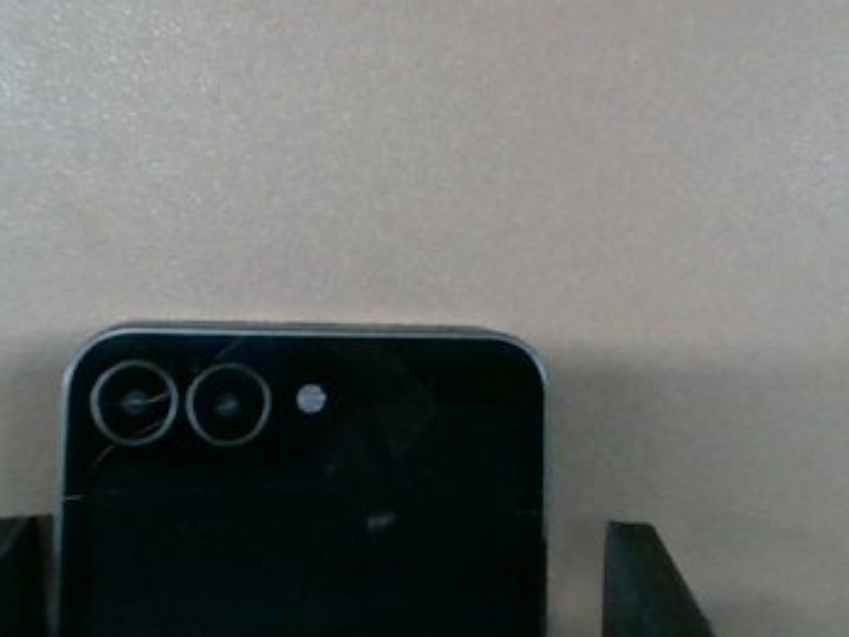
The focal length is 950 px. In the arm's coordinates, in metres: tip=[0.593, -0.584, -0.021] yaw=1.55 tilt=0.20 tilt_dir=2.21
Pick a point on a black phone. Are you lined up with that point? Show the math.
Black phone: pixel (302, 557)
Going straight down, the gripper lands at: (327, 543)
Offset right in the picture ≈ -0.006 m
Offset up in the picture ≈ 0.006 m
Picture right, in the arm's axes = (cos(yaw), sin(yaw)) = (cos(1.55), sin(1.55)) = (0.021, 1.000)
Picture up, in the arm's axes = (-sin(yaw), cos(yaw)) = (-1.000, 0.021)
Move = offset right * picture right + offset up * picture up = -0.006 * (0.021, 1.000) + 0.006 * (-1.000, 0.021) = (-0.006, -0.006) m
New position = tip + move = (0.593, -0.584) + (-0.006, -0.006) = (0.587, -0.590) m
Distance to move = sqrt((-0.006)^2 + (-0.006)^2) = 0.008 m
Lined up (within 0.02 m)? 0.008 < 0.02, so yes
